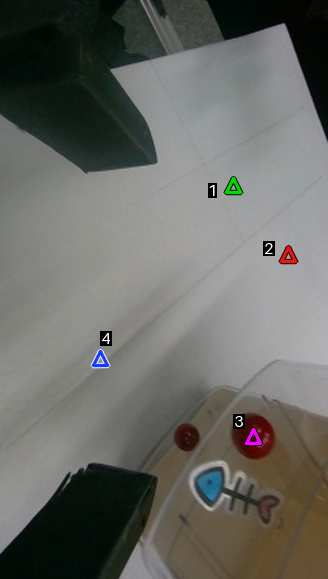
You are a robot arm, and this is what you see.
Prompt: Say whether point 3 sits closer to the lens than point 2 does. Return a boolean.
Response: true

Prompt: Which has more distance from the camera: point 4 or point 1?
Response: point 1

